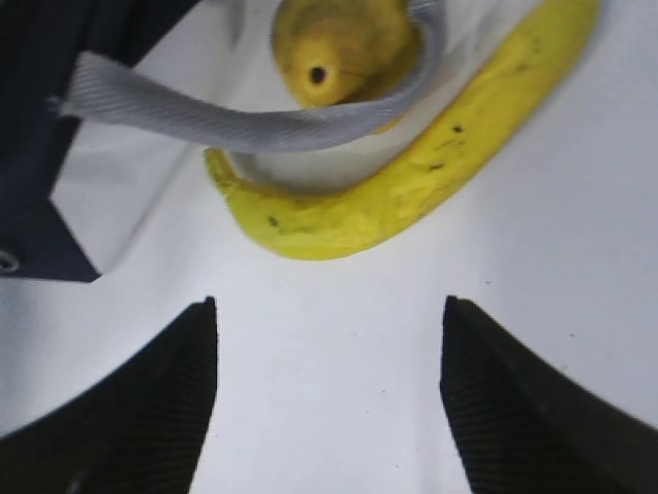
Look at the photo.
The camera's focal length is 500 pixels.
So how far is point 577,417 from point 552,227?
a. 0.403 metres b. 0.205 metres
b
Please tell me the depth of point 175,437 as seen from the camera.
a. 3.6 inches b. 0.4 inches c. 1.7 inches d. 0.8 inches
a
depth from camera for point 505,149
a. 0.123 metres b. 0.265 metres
b
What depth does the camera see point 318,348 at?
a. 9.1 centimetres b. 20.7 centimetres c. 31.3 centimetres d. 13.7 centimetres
c
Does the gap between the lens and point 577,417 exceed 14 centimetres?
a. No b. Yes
a
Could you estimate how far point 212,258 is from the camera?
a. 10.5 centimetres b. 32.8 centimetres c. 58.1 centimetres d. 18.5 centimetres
b
